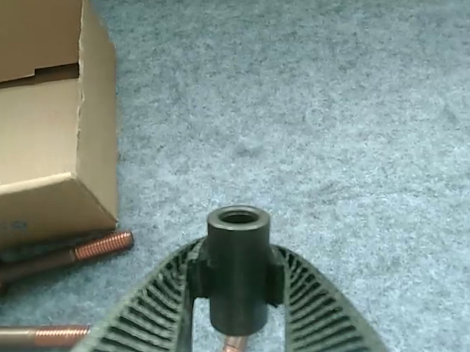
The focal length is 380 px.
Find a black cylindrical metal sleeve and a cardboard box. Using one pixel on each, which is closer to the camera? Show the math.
Black cylindrical metal sleeve: at (237, 244), depth ≈ 10.8 cm
Cardboard box: at (49, 143), depth ≈ 23.8 cm
Compare the depths: 10.8 < 23.8
Answer: black cylindrical metal sleeve
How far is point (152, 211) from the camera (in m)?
0.212
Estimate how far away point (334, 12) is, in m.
0.293
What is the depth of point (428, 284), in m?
0.184
